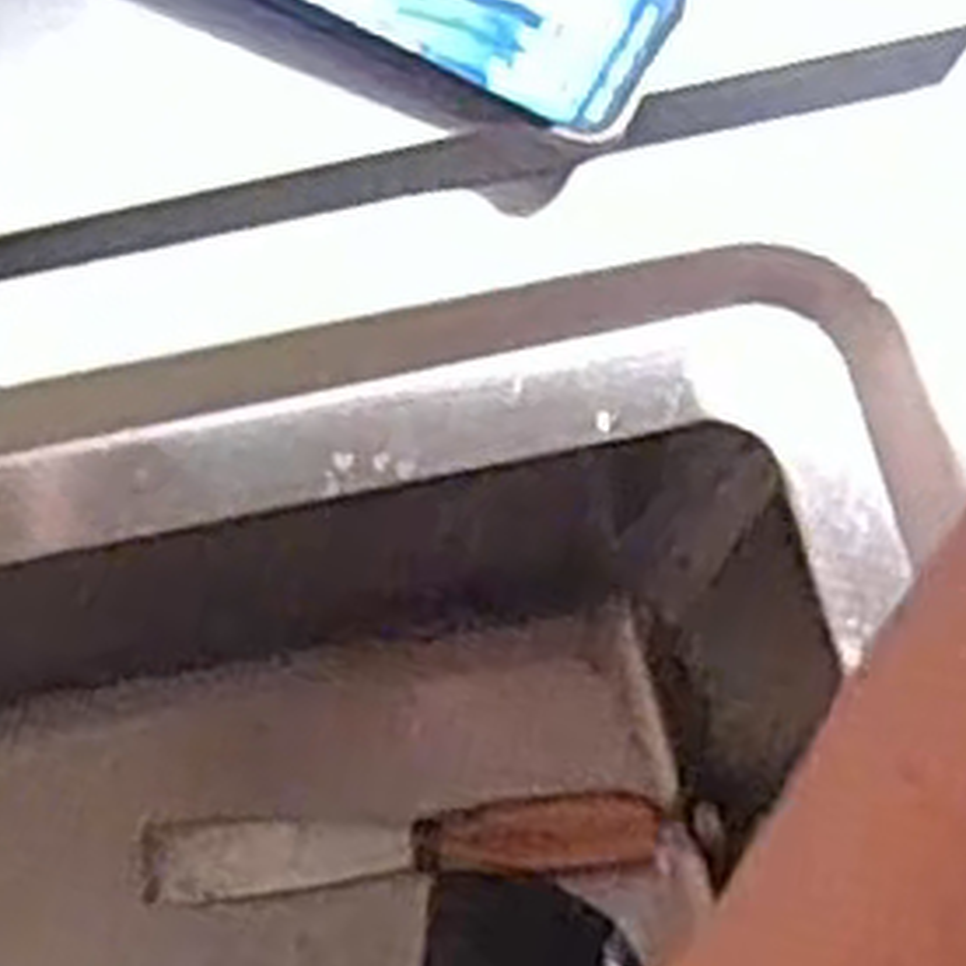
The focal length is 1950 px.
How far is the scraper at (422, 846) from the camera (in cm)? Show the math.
Edge pixels: (142, 870), (682, 829)
Real size ≈ 18.8 cm
Size in the image = sqrt((682 - 142)^2 + (870 - 829)^2) = 542 px
Distance = focal length * real size / size in the image = 1950 * 18.8 / 542 = 67.6 cm
